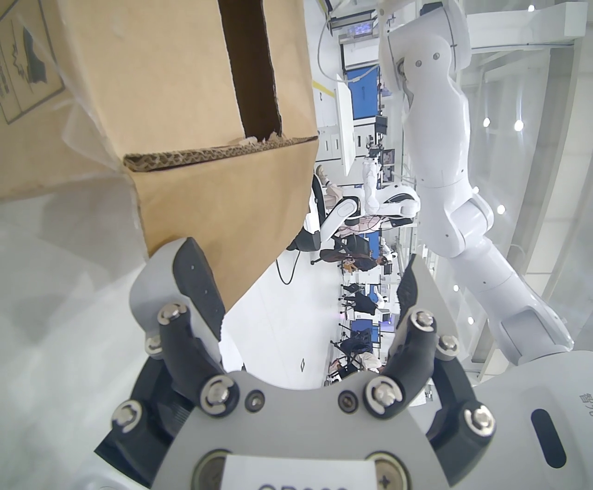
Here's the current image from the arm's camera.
Input: Quick one: depth of point (379, 193)?
Output: About 1.84 m.
Input: Camera-to-point (399, 60) range?
Output: About 0.27 m.
Input: I wonder if point (268, 171) is further away from the camera than point (286, 312). Reply YES or NO.
Output: NO.
Input: Find the distance between point (417, 51) and the camera.
Output: About 0.24 m.
Input: I'm wondering how far point (286, 312) is from point (379, 193).
Output: About 1.55 m.
Input: Camera distance of point (517, 100)?
Output: About 5.05 m.
